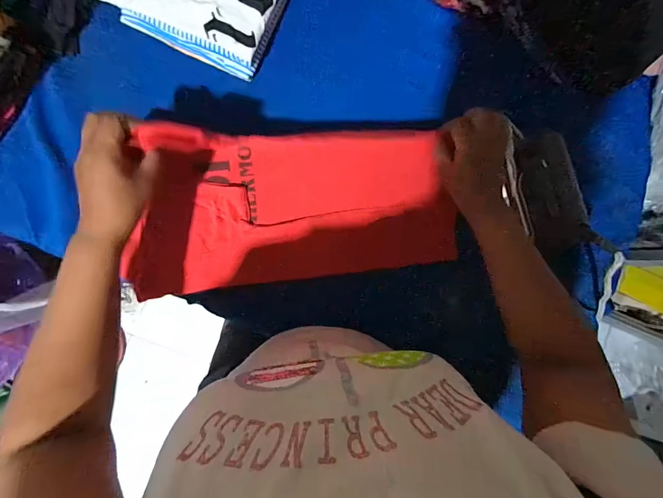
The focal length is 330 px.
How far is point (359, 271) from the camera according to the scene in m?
0.50

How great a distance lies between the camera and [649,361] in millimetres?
1334

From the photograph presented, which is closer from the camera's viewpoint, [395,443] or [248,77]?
[395,443]

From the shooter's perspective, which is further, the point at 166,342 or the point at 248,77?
the point at 166,342

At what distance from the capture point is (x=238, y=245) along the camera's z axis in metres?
0.47

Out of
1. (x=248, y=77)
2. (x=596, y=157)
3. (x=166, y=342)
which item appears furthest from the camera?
(x=166, y=342)

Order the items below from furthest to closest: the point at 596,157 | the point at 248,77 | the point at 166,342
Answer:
the point at 166,342 > the point at 596,157 > the point at 248,77

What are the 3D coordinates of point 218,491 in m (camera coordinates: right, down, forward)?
(-0.064, 0.138, 0.188)

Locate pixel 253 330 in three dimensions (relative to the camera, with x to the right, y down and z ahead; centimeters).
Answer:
(-11.9, 12.4, 50.5)

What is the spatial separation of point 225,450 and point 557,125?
592mm

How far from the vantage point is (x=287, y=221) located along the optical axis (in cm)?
48.2

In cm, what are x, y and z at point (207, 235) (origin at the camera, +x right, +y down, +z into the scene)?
(-17.0, -1.8, 45.3)

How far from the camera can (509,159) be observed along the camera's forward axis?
522mm

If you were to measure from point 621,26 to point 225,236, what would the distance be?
619 mm

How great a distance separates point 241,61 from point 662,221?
85.1 centimetres

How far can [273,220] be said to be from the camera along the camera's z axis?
18.79 inches

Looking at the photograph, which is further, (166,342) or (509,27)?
(166,342)

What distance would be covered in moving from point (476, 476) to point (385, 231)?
33.7 centimetres

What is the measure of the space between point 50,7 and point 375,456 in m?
0.60

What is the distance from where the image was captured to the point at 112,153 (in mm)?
317

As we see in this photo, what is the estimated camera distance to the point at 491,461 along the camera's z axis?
19.9cm

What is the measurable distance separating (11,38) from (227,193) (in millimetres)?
297

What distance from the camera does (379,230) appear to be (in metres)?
0.49
